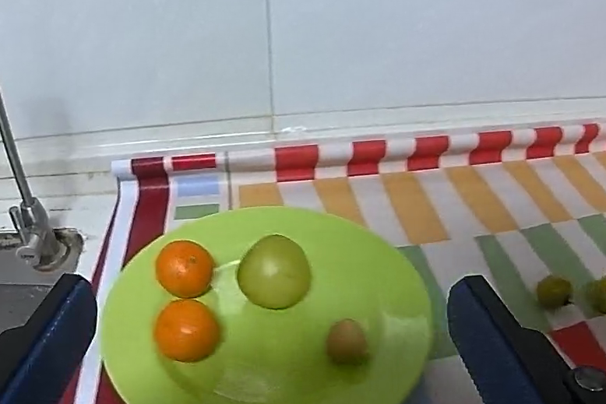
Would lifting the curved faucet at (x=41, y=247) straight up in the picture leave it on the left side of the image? Yes
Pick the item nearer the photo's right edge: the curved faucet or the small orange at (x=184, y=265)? The small orange
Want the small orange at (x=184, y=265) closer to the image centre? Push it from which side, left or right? Left
